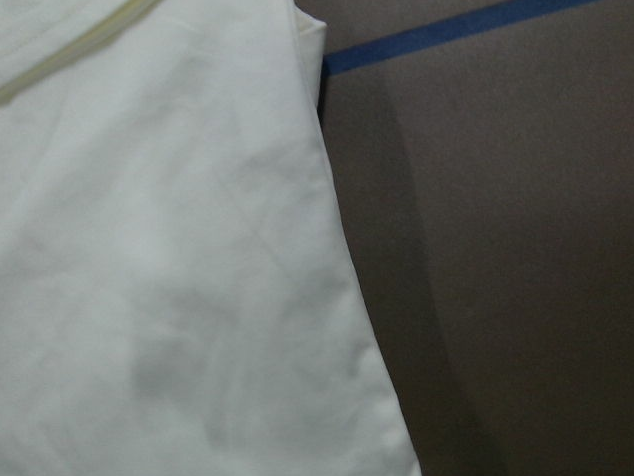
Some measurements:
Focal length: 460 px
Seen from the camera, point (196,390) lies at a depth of 19.1 cm.
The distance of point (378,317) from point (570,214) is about 7.9 cm.
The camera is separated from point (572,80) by 17.1 cm.
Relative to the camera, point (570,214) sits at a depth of 16.7 cm.
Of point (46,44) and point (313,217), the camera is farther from point (46,44).
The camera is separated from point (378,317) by 17.9 cm.
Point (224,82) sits 20.0 cm from the camera.
